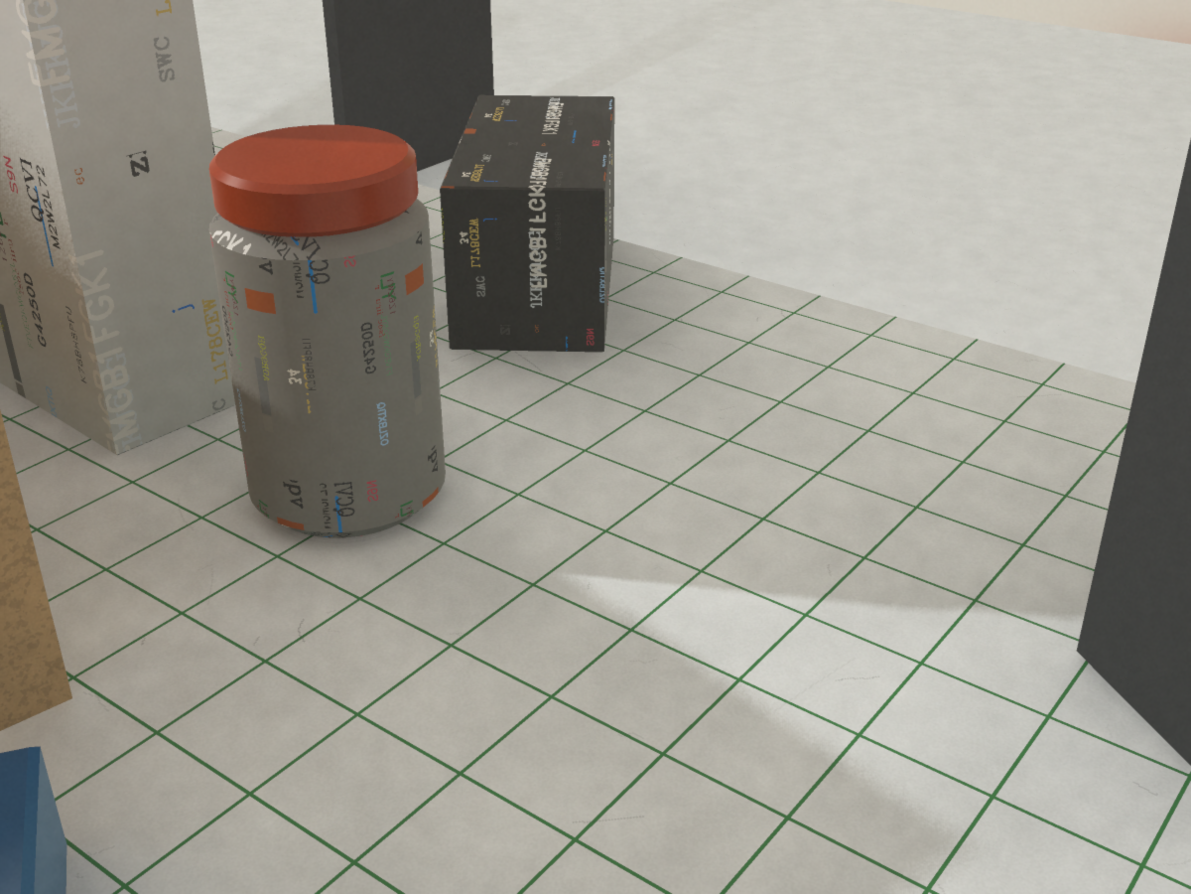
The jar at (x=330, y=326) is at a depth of 383 mm.
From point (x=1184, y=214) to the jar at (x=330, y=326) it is 222 mm.
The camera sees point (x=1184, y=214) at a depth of 306 mm.
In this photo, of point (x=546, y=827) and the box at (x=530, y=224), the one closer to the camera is point (x=546, y=827).
